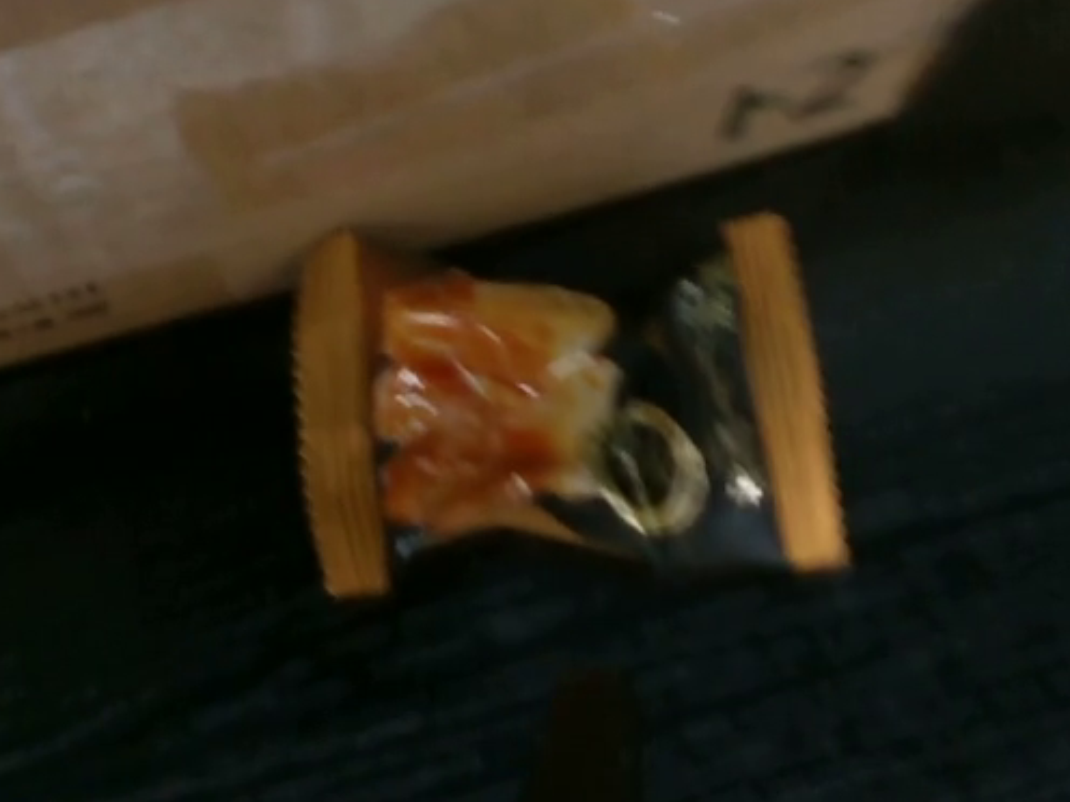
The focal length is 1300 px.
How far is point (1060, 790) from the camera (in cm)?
22.4
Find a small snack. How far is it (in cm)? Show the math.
Location: (467, 406)
Edge pixels: (300, 419), (821, 389)
Size in pixels = √((821 - 300)² + (419 - 389)²) = 522 px
Physical size ≈ 8.4 cm
Depth = focal length · physical size / size in pixels = 1300 · 8.4 / 522 = 20.9 cm
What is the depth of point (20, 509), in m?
0.225
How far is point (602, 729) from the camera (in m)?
0.098
